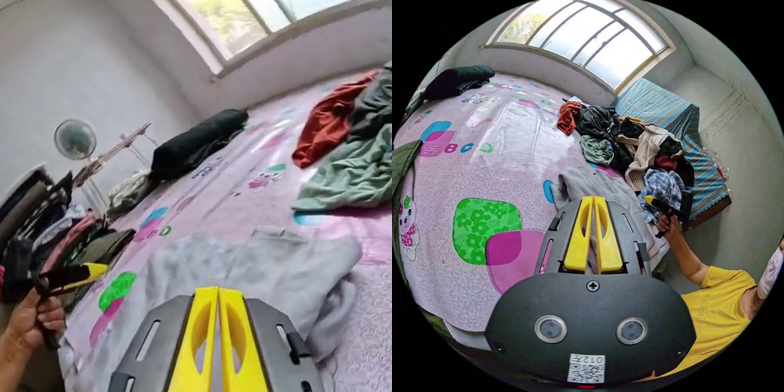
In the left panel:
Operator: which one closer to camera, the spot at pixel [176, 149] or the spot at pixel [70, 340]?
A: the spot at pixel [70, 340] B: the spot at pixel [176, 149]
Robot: A
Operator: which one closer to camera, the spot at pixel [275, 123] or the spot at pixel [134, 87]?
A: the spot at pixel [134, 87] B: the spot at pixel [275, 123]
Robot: B
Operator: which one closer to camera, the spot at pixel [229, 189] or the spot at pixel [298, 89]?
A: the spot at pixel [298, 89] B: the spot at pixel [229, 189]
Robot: B
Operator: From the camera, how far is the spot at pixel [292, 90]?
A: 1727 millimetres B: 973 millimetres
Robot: A
